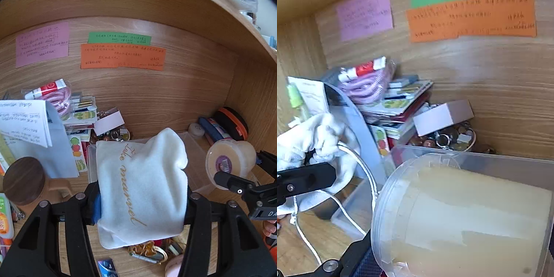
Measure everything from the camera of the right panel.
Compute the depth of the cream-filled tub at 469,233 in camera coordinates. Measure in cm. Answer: 7.0 cm.
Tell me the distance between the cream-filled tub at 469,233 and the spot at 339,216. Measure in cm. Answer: 23.6 cm.
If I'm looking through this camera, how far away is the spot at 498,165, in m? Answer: 0.277 m.
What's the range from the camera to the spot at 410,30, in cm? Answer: 36.6 cm.
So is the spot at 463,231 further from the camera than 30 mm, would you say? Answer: Yes.
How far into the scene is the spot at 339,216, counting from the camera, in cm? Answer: 26.5 cm.
